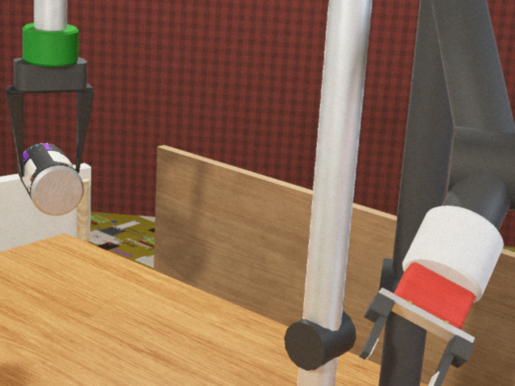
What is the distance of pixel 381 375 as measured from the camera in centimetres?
127.7

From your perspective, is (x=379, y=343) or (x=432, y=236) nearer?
(x=432, y=236)

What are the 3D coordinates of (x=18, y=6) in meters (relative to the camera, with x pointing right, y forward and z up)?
(-0.995, 4.076, 0.777)

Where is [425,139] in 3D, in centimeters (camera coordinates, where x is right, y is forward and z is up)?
(19.2, 112.0, 6.1)

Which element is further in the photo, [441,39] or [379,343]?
[379,343]

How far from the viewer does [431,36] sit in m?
1.065

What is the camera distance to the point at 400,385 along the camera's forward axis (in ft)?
4.125

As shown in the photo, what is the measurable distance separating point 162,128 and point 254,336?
2.737 m

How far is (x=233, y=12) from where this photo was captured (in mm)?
4020

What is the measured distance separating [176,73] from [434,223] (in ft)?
11.020

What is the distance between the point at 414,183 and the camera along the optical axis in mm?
1150

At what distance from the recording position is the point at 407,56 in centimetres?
402.5

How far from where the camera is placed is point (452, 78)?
36.99 inches

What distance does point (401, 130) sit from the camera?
13.522 feet

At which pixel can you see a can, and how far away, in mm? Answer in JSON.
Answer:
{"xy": [51, 180], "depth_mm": 1339}

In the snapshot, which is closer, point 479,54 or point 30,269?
point 479,54

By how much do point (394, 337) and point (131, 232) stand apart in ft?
9.700

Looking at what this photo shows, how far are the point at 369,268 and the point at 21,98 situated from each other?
0.734 metres
